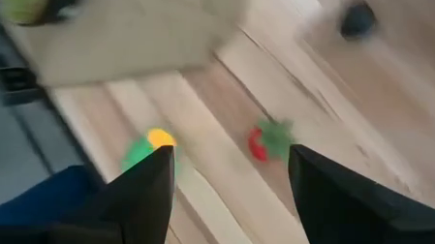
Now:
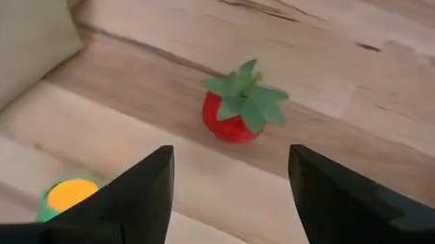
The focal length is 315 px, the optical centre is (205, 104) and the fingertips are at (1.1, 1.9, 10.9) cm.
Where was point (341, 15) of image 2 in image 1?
[351, 121]
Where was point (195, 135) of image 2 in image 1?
[240, 143]
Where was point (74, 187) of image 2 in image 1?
[161, 135]
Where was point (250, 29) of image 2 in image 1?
[300, 104]
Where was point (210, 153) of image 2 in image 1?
[244, 159]
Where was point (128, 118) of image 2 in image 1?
[210, 115]
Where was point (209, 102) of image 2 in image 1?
[254, 131]
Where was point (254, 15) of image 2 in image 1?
[306, 98]
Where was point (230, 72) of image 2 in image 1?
[277, 121]
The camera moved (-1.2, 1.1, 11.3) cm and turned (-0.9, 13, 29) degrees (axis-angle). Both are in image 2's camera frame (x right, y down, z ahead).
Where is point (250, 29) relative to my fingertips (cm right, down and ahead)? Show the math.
In image 1: (300, 104)
Lens distortion: small
With the camera's turn undone = (300, 104) rotated by (0.9, -13, -29) degrees = (216, 72)
Disparity in y = 72 - 29 = 43 px
Pixels from centre = 72 - 104 = -32 px
Depth = (focal length * move down - pixels from centre * move ahead) / disparity = (315 * 1.1 - (-32) * 11.3) / 43 = (346.5 - (-361.6)) / 43 = 708.1 / 43 = 16.5 cm
Right of the camera = (x - centre x) * depth / focal length = (250 - 205) * 16.5 / 315 = 2.4 cm
Down from the camera = (y - centre y) * depth / focal length = (29 - 104) * 16.5 / 315 = -3.9 cm
Offset = (right, down, depth) - fingertips = (2.4, -3.9, 16.5) - (1.1, 1.9, 10.9) = (1.3, -5.8, 5.6) cm
Between the fingers? no
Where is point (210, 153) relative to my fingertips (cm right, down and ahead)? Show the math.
In image 1: (244, 159)
Lens distortion: small
With the camera's turn undone = (244, 159) rotated by (0.9, -13, -29) degrees = (196, 146)
Disparity in x = 196 - 210 = -14 px
Pixels from centre = 196 - 205 = -9 px
Depth = (focal length * move right - pixels from centre * move ahead) / disparity = (315 * (-1.2) - (-9) * 11.3) / (-14) = (-378 - (-101.7)) / (-14) = -276.3 / (-14) = 19.7 cm
Right of the camera = (x - centre x) * depth / focal length = (210 - 205) * 19.7 / 315 = 0.3 cm
Down from the camera = (y - centre y) * depth / focal length = (153 - 104) * 19.7 / 315 = 3.1 cm
Offset = (right, down, depth) - fingertips = (0.3, 3.1, 19.7) - (1.1, 1.9, 10.9) = (-0.8, 1.2, 8.8) cm
Between the fingers? no
